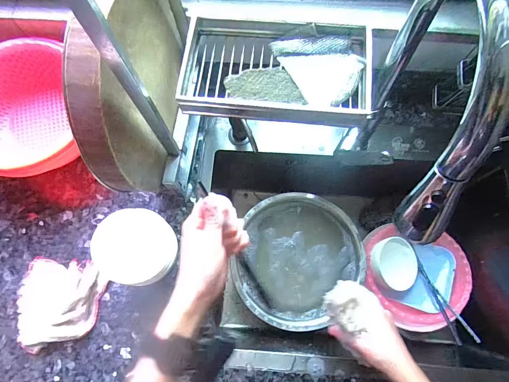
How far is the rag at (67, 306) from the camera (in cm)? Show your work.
Opposite edges: (37, 258), (37, 353)
Real size ≈ 15.9 cm
Size in the image = 353 − 258 = 95 px
Focal length ≈ 320 px
Distance from the camera = focal length × real size / size in the image = 320 × 15.9 / 95 = 53.6 cm
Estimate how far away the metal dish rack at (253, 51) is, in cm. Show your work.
Opposite edges: (181, 68), (372, 79)
Real size ≈ 28.1 cm
Size in the image = √((372 − 181)² + (79 − 68)²) = 191 px
Distance from the camera = focal length × real size / size in the image = 320 × 28.1 / 191 = 47.1 cm
